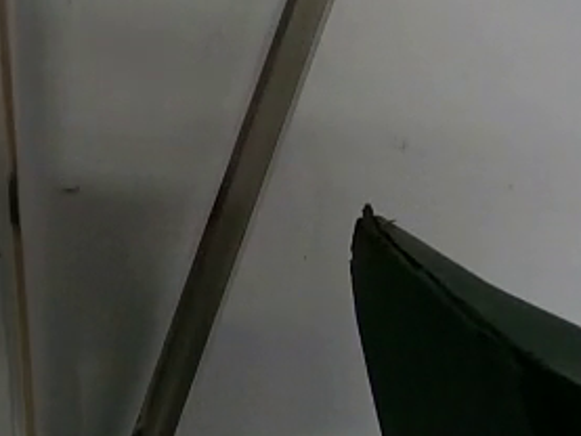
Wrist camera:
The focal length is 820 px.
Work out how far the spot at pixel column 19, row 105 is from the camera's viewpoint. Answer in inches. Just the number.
6.3
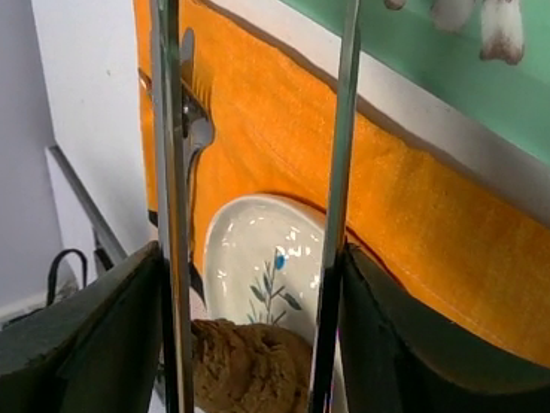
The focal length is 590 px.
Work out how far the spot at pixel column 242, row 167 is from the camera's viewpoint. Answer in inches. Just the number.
12.0
